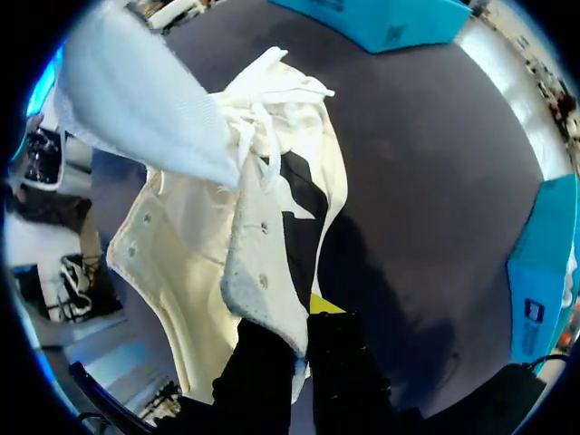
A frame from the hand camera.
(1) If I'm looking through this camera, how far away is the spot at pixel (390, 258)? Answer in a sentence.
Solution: It's about 0.195 m away.
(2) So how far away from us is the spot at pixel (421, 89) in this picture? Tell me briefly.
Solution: Around 0.191 m.
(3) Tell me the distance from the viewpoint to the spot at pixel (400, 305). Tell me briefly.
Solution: Estimated at 0.192 m.
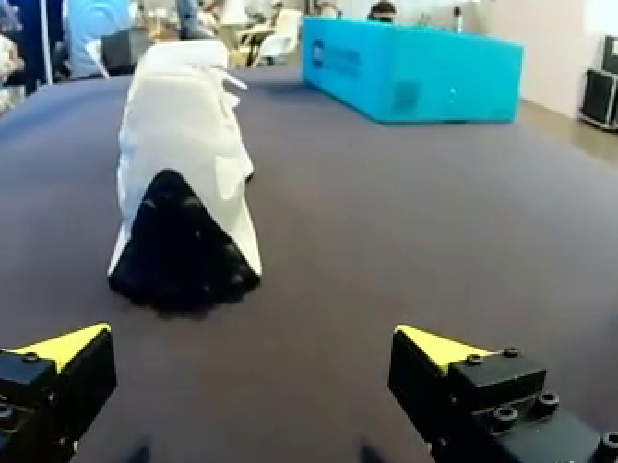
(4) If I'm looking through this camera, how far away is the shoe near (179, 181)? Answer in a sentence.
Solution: It's about 0.171 m away.
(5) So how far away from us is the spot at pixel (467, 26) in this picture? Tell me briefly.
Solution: Around 5.388 m.
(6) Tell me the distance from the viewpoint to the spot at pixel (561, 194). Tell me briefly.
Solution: Estimated at 0.367 m.
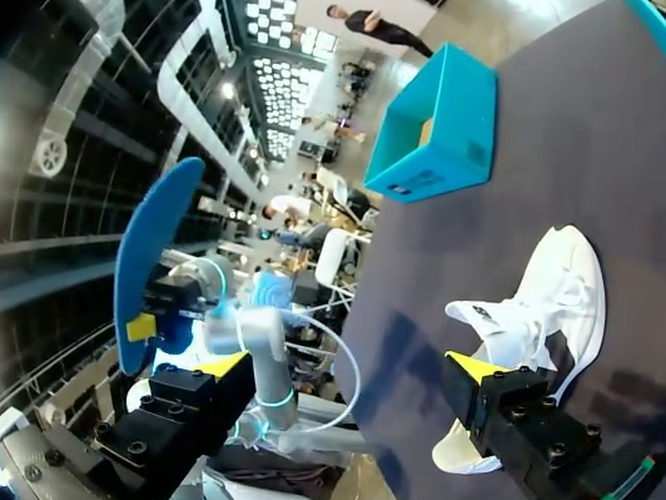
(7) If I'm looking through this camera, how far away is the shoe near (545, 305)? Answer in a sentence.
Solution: It's about 0.171 m away.
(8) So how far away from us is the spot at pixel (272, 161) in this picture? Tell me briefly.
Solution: Around 7.859 m.
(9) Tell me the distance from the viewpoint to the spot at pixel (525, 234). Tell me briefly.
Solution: Estimated at 0.305 m.
